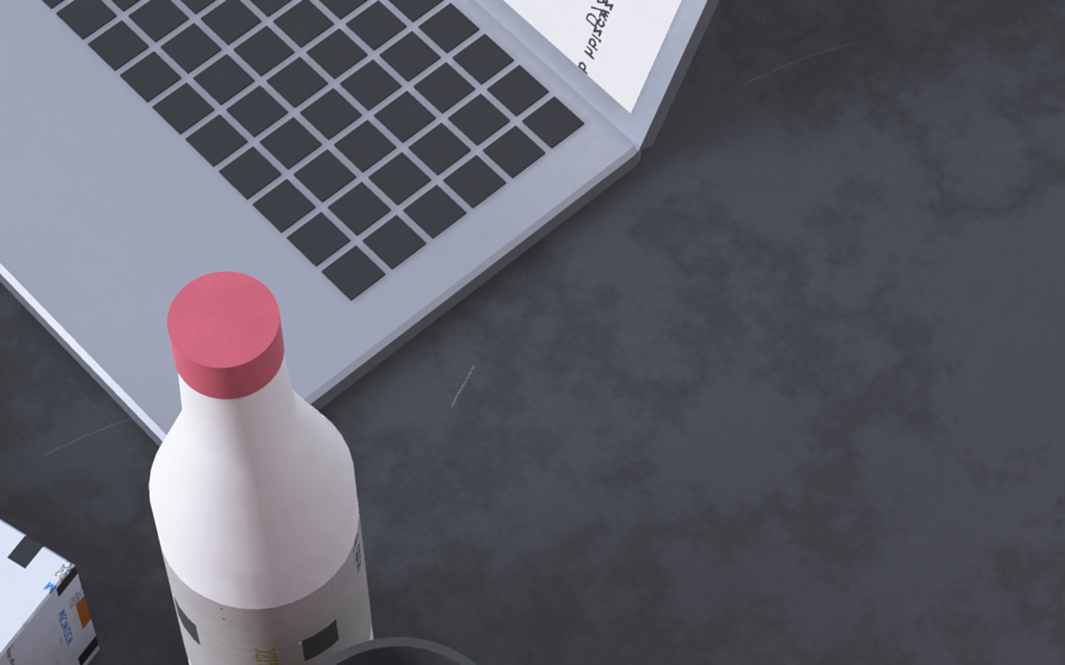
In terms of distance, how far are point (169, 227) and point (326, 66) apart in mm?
87

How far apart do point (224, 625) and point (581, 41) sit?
0.969 feet

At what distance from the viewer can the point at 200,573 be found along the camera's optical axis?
89.7cm

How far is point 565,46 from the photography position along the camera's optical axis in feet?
3.688

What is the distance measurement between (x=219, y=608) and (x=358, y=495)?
0.493 ft

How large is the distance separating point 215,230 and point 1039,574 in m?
0.312

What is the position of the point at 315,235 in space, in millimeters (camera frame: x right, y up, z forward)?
(-77, 34, 1096)

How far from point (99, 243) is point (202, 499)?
0.242 meters

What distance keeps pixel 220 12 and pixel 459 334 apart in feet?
0.522

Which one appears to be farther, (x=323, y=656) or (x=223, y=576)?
(x=323, y=656)

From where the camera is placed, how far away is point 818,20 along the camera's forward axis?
1.159 metres

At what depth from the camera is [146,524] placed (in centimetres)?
105.2

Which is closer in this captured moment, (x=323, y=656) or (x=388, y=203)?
(x=323, y=656)

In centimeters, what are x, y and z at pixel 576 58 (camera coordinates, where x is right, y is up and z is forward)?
(1.6, 9.9, 112.2)

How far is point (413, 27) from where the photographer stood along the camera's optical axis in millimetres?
1143

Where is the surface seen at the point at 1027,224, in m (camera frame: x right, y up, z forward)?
(0.178, 0.039, 1.112)

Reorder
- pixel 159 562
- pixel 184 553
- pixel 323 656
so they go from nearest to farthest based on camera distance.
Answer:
pixel 184 553, pixel 323 656, pixel 159 562

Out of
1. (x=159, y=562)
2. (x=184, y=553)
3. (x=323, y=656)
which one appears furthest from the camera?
(x=159, y=562)

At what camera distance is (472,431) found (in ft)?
3.511

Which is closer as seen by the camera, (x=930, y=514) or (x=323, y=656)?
(x=323, y=656)

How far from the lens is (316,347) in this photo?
107.3 cm

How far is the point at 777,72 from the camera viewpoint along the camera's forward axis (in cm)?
114.7

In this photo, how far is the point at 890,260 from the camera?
1105mm
